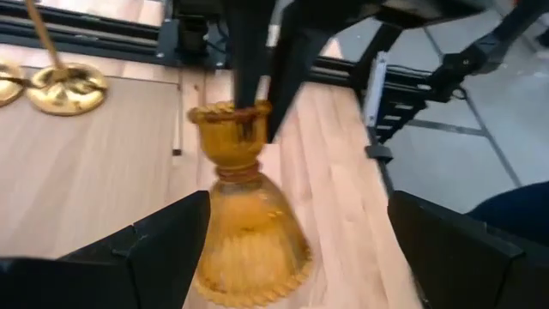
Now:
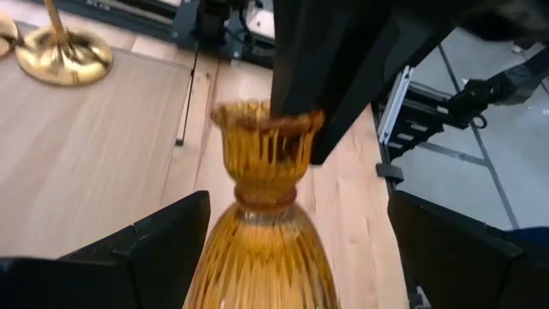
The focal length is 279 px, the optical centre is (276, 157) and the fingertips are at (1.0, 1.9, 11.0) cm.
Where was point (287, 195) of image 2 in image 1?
[252, 167]
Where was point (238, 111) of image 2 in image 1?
[207, 109]
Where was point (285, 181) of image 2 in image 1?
[248, 156]
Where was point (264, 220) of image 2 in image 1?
[238, 189]
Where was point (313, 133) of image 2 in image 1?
[264, 117]
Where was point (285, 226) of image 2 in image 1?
[256, 192]
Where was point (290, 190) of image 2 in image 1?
[254, 163]
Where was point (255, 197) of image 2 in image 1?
[229, 173]
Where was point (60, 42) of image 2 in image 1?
[62, 78]
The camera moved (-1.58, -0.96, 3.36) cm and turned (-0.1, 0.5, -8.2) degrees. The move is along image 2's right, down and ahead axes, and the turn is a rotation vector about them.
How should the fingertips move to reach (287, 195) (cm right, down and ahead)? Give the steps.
In image 1: (252, 167)
Lens distortion: small
Corrected for the turn = (252, 167) rotated by (0.1, -0.5, 8.2) degrees = (248, 163)
Parallax in x = 248 - 287 = -39 px
Pixels from centre = 248 - 276 = -28 px
Depth = (focal length × move right - pixels from centre × move ahead) / parallax = (279 × (-1.58) - (-28) × 3.36) / (-39) = (-440.82 - (-94.08)) / (-39) = -346.74 / (-39) = 8.9 cm
Right of the camera = (x - centre x) × depth / focal length = (287 - 276) × 8.9 / 279 = 0.4 cm
Down from the camera = (y - centre y) × depth / focal length = (195 - 157) × 8.9 / 279 = 1.2 cm
From the fingertips = (right, down, depth) - fingertips = (0.4, 1.2, 8.9) - (1.0, 1.9, 11.0) = (-0.6, -0.7, -2.1) cm
Would the fingertips close on that exact spot? maybe
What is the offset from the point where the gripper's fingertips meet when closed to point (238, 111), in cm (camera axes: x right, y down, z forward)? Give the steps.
In image 1: (207, 109)
Lens distortion: small
Corrected for the turn = (207, 109) rotated by (0.1, -0.5, 8.2) degrees = (212, 99)
Parallax in x = 212 - 238 = -26 px
Pixels from centre = 212 - 276 = -64 px
Depth = (focal length × move right - pixels from centre × move ahead) / parallax = (279 × (-1.58) - (-64) × 3.36) / (-26) = (-440.82 - (-215.04)) / (-26) = -225.78 / (-26) = 8.7 cm
Right of the camera = (x - centre x) × depth / focal length = (238 - 276) × 8.7 / 279 = -1.2 cm
Down from the camera = (y - centre y) × depth / focal length = (111 - 157) × 8.7 / 279 = -1.4 cm
From the fingertips = (right, down, depth) - fingertips = (-1.2, -1.4, 8.7) - (1.0, 1.9, 11.0) = (-2.2, -3.3, -2.3) cm
Would the fingertips close on that exact spot? no
